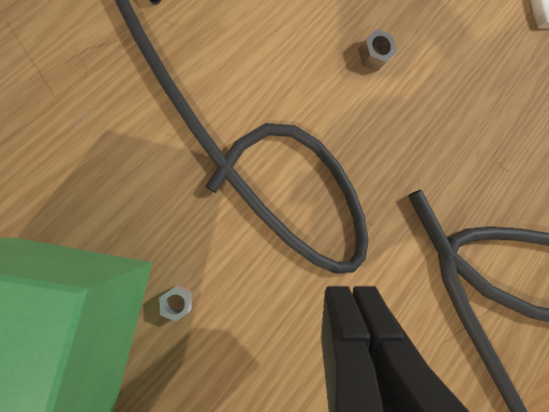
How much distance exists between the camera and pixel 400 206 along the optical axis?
11.6 centimetres

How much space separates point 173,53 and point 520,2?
17.2cm

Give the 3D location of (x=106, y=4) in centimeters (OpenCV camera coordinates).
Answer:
(-6.2, -7.5, 10.3)

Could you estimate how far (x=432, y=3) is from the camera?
129 mm

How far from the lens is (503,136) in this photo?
129 millimetres

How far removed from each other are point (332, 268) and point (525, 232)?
0.09 meters

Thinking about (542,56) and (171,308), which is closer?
(171,308)

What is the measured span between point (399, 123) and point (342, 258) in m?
0.06

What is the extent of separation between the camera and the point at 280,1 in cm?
11.5

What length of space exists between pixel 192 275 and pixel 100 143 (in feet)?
0.19

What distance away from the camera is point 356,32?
12.0 centimetres

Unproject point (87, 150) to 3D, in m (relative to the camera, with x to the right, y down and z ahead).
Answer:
(-0.065, -0.019, 0.096)

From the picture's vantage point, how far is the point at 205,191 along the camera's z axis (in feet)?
0.34

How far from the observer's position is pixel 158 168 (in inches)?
3.94

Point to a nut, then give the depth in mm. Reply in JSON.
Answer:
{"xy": [168, 310], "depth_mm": 93}

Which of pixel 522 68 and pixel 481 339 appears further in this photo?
pixel 522 68

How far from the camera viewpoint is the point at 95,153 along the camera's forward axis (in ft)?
0.32

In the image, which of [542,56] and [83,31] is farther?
[542,56]
